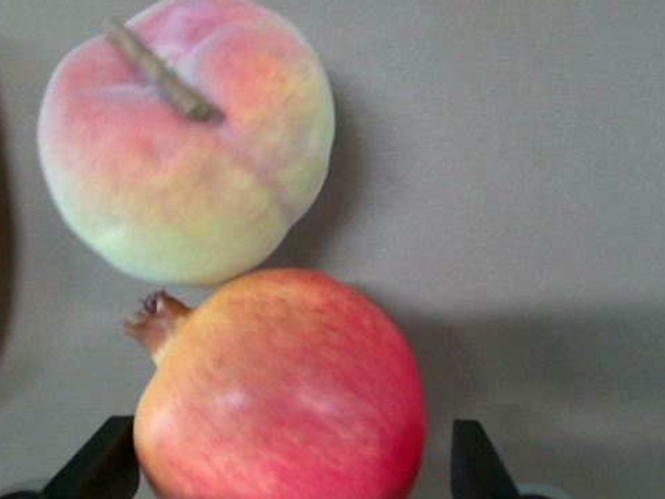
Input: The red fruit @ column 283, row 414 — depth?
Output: The depth is 11.4 centimetres.
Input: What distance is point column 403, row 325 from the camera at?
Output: I'd estimate 18.1 centimetres.
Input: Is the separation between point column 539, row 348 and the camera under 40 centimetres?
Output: Yes.
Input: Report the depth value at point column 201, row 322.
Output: Around 12.9 centimetres.
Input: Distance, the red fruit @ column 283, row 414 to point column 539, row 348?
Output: ~9.9 centimetres
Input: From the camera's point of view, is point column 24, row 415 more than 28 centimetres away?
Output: No.
